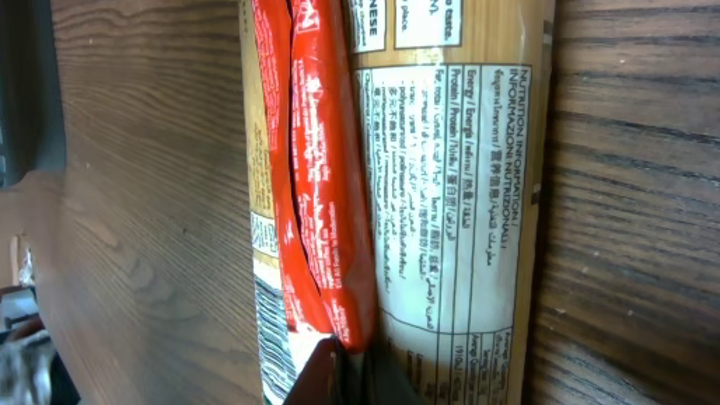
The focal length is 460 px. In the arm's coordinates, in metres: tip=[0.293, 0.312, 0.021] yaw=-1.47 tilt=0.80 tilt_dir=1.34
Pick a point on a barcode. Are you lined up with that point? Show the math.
Barcode: pixel (278, 369)
Going straight down, the gripper lands at: (450, 315)
Error right in the image: about -0.036 m
Error up in the image: about -0.018 m
Image right, in the arm's axes = (cos(yaw), sin(yaw)) = (cos(-1.47), sin(-1.47)) = (0.101, -0.995)
Image up, in the arm's axes = (-sin(yaw), cos(yaw)) = (0.995, 0.101)
Move = error right * image right + error up * image up = -0.036 * (0.101, -0.995) + (-0.018) * (0.995, 0.101) = (-0.022, 0.034) m
Goal = tip + move = (0.293, 0.312) + (-0.022, 0.034) = (0.271, 0.346) m
Length of the move = sqrt((-0.022)^2 + 0.034^2) = 0.040 m
Lined up (within 0.02 m)? 0.040 >= 0.02, so no
